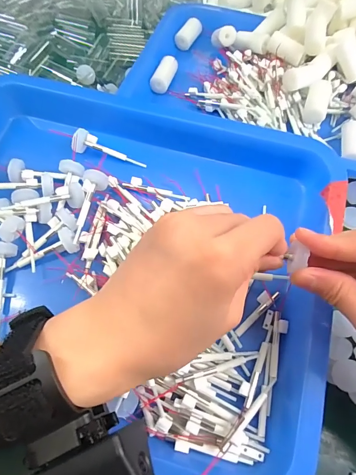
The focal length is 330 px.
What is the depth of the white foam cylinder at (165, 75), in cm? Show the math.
Edge pixels: (173, 56), (154, 92)
Real span: about 4.3 cm
Span in pixels = sqrt((173 - 154)^2 + (92 - 56)^2) = 41 px
Distance from the camera = focal length * real span / span in pixels = 330 * 4.3 / 41 = 34.6 cm
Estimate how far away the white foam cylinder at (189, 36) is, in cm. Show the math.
Edge pixels: (198, 19), (177, 48)
Real span: about 4.3 cm
Span in pixels = sqrt((198 - 177)^2 + (48 - 19)^2) = 36 px
Distance from the camera = focal length * real span / span in pixels = 330 * 4.3 / 36 = 39.4 cm
